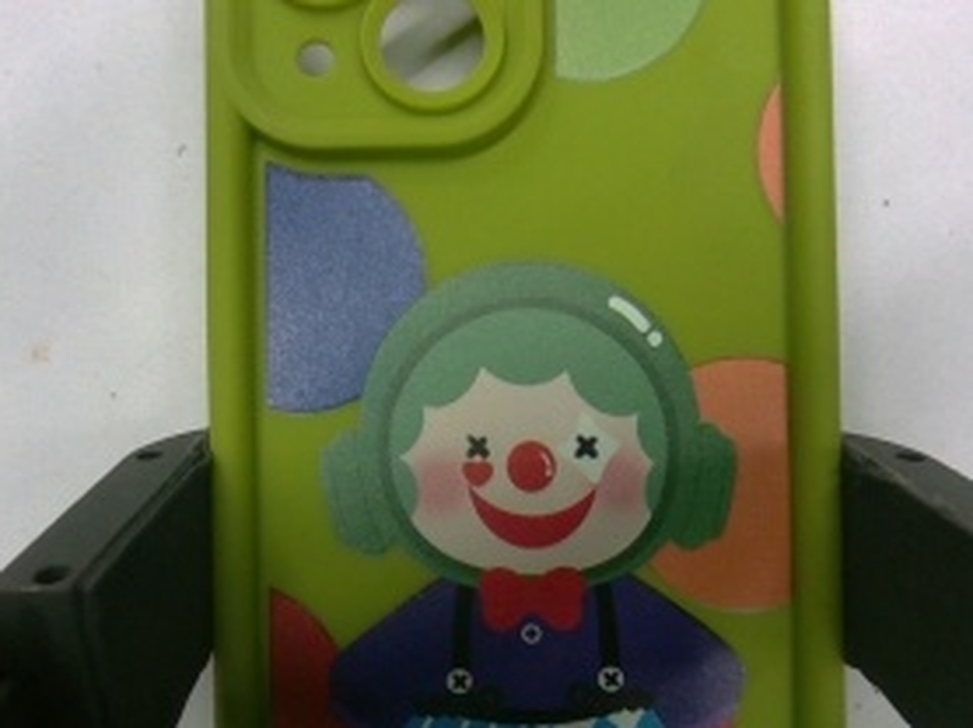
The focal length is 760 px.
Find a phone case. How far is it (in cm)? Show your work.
Position in the image: (523, 295)
Edge pixels: (215, 422), (834, 417)
Size in pixels = sqrt((834 - 215)**2 + (422 - 417)**2) = 619 px
Physical size ~ 6.6 cm
Depth = focal length * physical size / size in pixels = 760 * 6.6 / 619 = 8.1 cm
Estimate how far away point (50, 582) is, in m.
0.062
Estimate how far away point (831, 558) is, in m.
0.080
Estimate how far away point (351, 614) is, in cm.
8.2
